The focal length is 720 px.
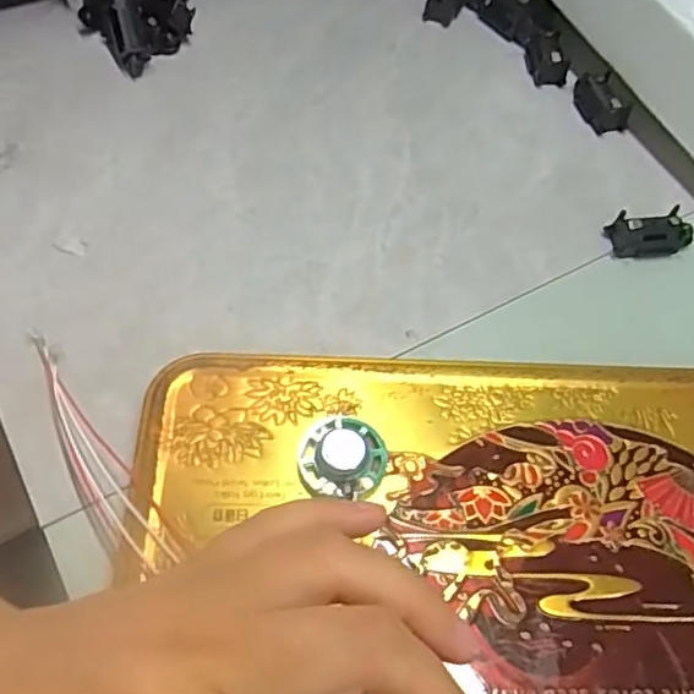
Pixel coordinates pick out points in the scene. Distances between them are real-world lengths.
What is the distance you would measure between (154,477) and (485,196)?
0.599 feet

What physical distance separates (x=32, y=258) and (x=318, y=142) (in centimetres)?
13.2

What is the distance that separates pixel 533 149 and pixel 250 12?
0.552ft

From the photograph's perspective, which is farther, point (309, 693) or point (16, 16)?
point (16, 16)

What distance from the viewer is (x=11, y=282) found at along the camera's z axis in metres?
0.27

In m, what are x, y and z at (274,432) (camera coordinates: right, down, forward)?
(-0.023, 0.028, 0.233)

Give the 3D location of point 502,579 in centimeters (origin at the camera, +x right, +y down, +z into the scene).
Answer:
(4.6, 6.8, 21.0)

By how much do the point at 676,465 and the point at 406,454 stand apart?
88mm

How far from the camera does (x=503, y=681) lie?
19.6 centimetres

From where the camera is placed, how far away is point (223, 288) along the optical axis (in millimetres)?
278

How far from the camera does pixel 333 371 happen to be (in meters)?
0.24

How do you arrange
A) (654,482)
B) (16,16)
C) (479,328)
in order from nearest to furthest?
(654,482), (479,328), (16,16)

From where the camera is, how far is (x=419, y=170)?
317mm

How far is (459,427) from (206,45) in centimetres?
23.9

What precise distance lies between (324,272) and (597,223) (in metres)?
0.12

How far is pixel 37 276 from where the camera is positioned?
0.28 m

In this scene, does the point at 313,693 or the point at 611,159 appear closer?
the point at 313,693

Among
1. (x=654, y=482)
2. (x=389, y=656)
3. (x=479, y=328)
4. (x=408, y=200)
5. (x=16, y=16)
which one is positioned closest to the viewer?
(x=389, y=656)

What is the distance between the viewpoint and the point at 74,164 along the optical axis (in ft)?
1.02

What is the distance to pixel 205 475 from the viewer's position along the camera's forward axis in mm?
223

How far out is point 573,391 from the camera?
0.809ft

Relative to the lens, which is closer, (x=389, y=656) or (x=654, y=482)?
(x=389, y=656)

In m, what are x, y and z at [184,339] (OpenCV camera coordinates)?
(-0.060, -0.003, 0.264)
